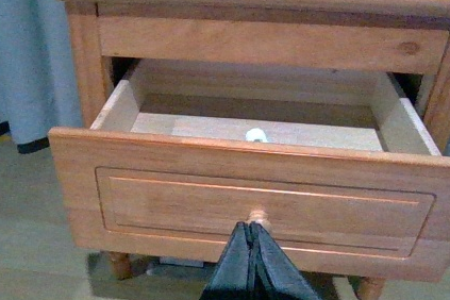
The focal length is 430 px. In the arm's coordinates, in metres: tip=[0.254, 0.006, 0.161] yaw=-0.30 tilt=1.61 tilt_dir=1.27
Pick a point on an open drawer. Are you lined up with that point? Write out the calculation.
Open drawer: at (134, 197)
Going straight down, the gripper lands: below the image
Offset right in the image ≈ -0.070 m
Offset up in the image ≈ 0.249 m
Image right, in the arm's axes = (cos(yaw), sin(yaw)) = (cos(-0.30), sin(-0.30)) = (0.955, -0.296)
Image up, in the arm's axes = (-sin(yaw), cos(yaw)) = (0.296, 0.955)
Move = offset right × image right + offset up × image up = -0.070 × (0.955, -0.296) + 0.249 × (0.296, 0.955) = (0.007, 0.259) m
Target = tip + move = (0.254, 0.006) + (0.007, 0.259) = (0.261, 0.265) m
Distance to move = √(0.007² + 0.259²) = 0.259 m
Lined up (within 0.02 m)? 0.259 ≥ 0.02, so no
